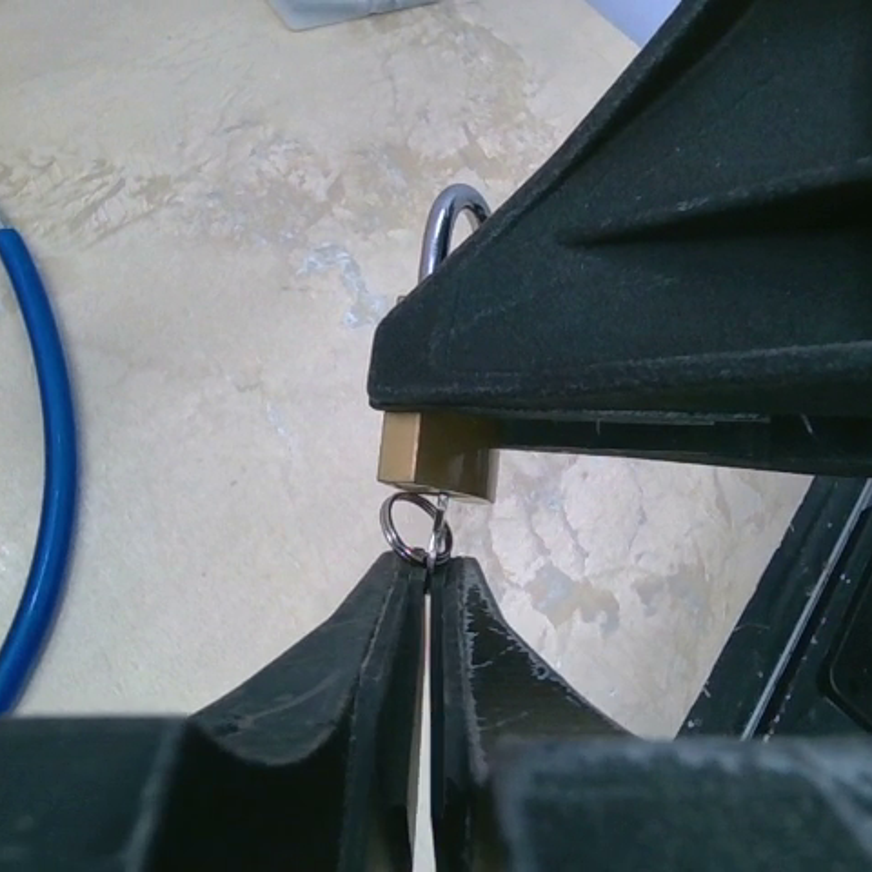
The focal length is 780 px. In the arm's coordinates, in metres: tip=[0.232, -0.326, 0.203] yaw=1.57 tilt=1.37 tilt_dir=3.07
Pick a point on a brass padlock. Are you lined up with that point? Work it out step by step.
Brass padlock: at (435, 444)
Going straight down, the gripper lands at: (430, 570)
Error right in the image ~ -0.007 m
Error up in the image ~ 0.010 m
Image right, in the arm's axes = (cos(yaw), sin(yaw)) = (cos(1.57), sin(1.57)) = (0.001, 1.000)
Image up, in the arm's axes = (-sin(yaw), cos(yaw)) = (-1.000, 0.001)
Move = error right * image right + error up * image up = -0.007 * (0.001, 1.000) + 0.010 * (-1.000, 0.001) = (-0.010, -0.007) m
Goal = tip + move = (0.232, -0.326) + (-0.010, -0.007) = (0.222, -0.333) m
Distance to move = sqrt((-0.010)**2 + (-0.007)**2) = 0.012 m
Lined up (within 0.02 m)? 0.012 < 0.02, so yes
